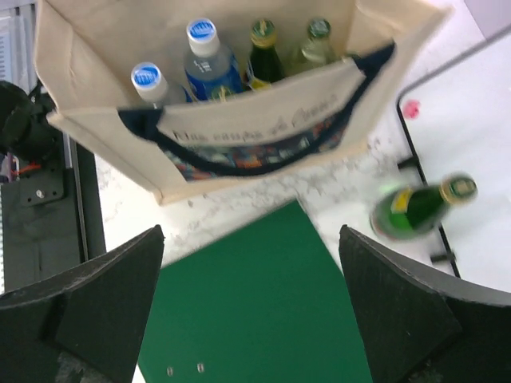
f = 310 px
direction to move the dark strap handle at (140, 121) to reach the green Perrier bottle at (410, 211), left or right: right
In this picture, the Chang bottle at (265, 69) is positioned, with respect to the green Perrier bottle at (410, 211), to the left.
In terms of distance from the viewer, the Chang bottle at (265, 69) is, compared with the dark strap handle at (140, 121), farther.
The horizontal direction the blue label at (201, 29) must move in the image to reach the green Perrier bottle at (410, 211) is right.
